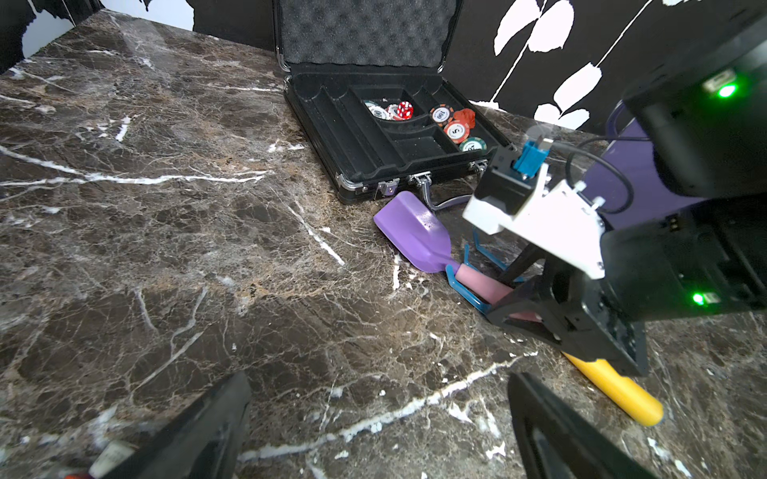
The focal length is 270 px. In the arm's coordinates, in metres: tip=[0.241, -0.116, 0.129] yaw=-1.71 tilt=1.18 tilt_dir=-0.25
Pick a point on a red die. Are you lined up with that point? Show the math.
Red die: at (404, 110)
Where the gripper would land if lowered vertically: (331, 425)
Gap right in the picture ≈ 0.065 m
Gap up in the picture ≈ 0.370 m
Picture right, in the arm's axes = (cos(yaw), sin(yaw)) = (cos(-1.71), sin(-1.71)) = (-0.139, -0.990)
Picture up, in the arm's axes = (-sin(yaw), cos(yaw)) = (0.990, -0.139)
Move = gap right · picture right + gap up · picture up = 0.065 · (-0.139, -0.990) + 0.370 · (0.990, -0.139) = (0.357, -0.116) m
Target = tip + move = (0.241, -0.116) + (0.357, -0.116) = (0.598, -0.232) m
Distance to move = √(0.357² + (-0.116)²) = 0.375 m
Lined up (within 0.02 m)? 0.375 ≥ 0.02, so no
